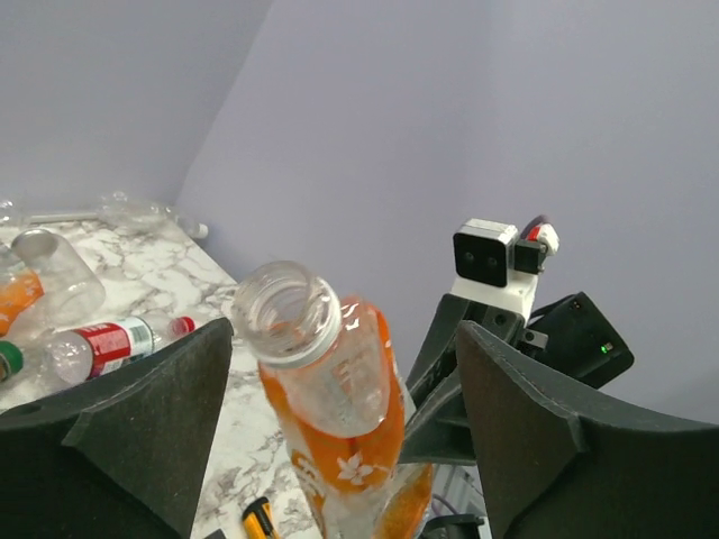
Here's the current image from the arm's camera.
Could you work out how far sideways the hand needs to shift to line up with the orange-banded bottle @ (320, 347)?
left 7 millimeters
Work out how far the orange-banded bottle @ (320, 347) is from the camera's viewpoint.
139 millimeters
